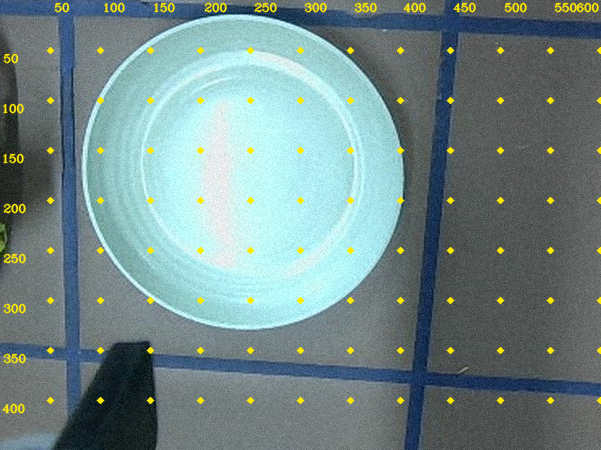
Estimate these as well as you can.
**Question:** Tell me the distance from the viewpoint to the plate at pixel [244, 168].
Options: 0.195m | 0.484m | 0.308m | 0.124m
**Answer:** 0.484m

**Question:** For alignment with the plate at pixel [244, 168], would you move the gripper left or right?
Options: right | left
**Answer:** left

